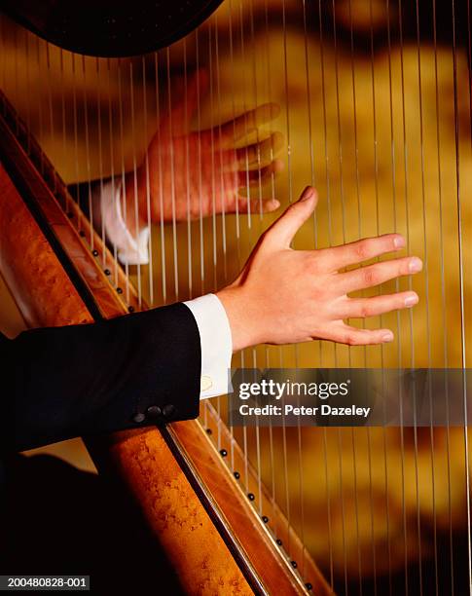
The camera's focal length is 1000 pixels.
(1) The spot at (17, 373) from the white shirt cuff @ (213, 345), distance?
1) 26.1 cm 2) 37.6 cm 3) 12.6 cm 4) 18.2 cm
Solution: 4
(2) Tell me the distance from the viewpoint to the white shirt cuff @ (213, 345).
1) 142.1 cm 2) 216.0 cm 3) 61.5 cm 4) 93.4 cm
Solution: 4
(3) Tell me the distance from the viewpoint to the spot at (322, 504).
1) 76.8 cm 2) 127.6 cm
Solution: 2
(4) From the camera, how far is the spot at (17, 373)?
1) 423.5 cm 2) 89.4 cm 3) 252.2 cm 4) 150.1 cm
Solution: 2
